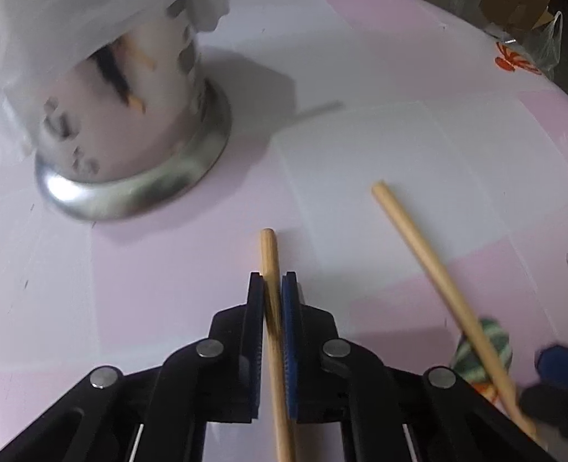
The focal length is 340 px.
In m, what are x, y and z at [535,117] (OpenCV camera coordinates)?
(0.196, -0.082, 0.199)

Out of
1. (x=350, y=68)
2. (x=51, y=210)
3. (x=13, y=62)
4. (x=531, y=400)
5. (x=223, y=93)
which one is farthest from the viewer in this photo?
(x=350, y=68)

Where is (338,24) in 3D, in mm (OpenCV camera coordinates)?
(45, -164, 235)

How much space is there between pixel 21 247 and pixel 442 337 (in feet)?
0.651

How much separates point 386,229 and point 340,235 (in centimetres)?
2.2

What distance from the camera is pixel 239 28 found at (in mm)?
225

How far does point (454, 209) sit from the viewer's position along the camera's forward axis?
0.155 metres

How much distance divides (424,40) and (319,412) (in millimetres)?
280

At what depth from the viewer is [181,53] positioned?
117 millimetres

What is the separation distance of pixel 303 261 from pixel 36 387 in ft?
0.424

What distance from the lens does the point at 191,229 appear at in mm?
144

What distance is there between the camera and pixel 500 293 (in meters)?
0.134

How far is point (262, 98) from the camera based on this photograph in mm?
185

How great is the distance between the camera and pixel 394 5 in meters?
0.266

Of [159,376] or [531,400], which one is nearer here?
[159,376]

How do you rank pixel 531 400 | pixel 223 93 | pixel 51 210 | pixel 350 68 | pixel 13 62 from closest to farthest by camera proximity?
1. pixel 13 62
2. pixel 531 400
3. pixel 51 210
4. pixel 223 93
5. pixel 350 68

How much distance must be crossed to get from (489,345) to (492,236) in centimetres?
5.8

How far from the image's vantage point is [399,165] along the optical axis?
16.7cm

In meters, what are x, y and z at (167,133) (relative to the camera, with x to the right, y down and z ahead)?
(-0.051, -0.042, 0.137)

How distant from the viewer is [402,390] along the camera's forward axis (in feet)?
0.241

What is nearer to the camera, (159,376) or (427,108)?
(159,376)

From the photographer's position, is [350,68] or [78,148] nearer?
[78,148]

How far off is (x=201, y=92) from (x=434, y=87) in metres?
0.156
